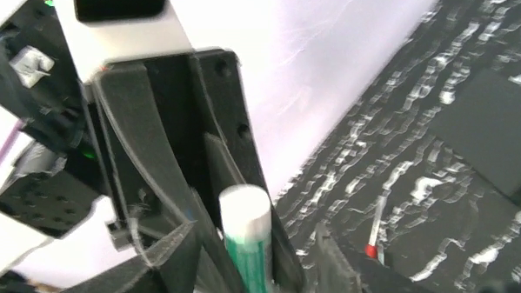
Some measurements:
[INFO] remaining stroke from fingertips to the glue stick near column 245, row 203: 0.3 inches
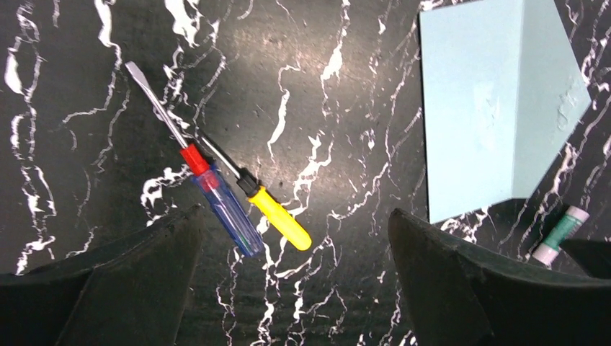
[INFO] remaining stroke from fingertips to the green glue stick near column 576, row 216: 5.0 inches
